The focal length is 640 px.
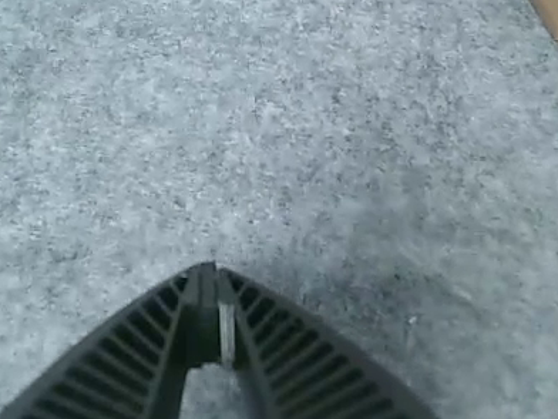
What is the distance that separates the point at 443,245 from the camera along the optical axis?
19.6 centimetres

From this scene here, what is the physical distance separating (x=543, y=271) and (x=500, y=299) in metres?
0.018

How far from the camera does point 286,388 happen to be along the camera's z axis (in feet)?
0.321

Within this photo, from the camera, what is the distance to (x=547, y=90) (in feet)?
0.739

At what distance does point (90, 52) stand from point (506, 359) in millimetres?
157

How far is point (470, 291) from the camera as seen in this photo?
19.2 cm

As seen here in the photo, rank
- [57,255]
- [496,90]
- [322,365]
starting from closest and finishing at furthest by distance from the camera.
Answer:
[322,365] → [57,255] → [496,90]

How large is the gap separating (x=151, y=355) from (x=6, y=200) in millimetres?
99

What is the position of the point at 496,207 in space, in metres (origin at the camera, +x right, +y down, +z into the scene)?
(0.068, -0.001, 0.204)

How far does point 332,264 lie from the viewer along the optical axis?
18.9 cm

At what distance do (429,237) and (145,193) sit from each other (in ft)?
0.282

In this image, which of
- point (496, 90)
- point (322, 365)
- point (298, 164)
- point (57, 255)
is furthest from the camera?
point (496, 90)

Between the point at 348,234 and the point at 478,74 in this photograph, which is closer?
the point at 348,234

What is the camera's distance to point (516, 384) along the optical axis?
0.601 ft

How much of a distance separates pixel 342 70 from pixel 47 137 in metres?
0.098

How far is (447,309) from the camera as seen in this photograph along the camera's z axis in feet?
0.619

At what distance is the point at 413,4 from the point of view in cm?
23.2

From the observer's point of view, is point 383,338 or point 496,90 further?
point 496,90

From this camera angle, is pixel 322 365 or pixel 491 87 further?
pixel 491 87

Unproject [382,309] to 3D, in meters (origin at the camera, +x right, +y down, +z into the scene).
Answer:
(0.029, 0.028, 0.186)

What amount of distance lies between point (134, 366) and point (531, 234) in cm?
14.3

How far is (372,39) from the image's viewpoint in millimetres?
223

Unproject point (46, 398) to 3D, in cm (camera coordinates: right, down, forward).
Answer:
(-3.3, 2.7, 9.2)
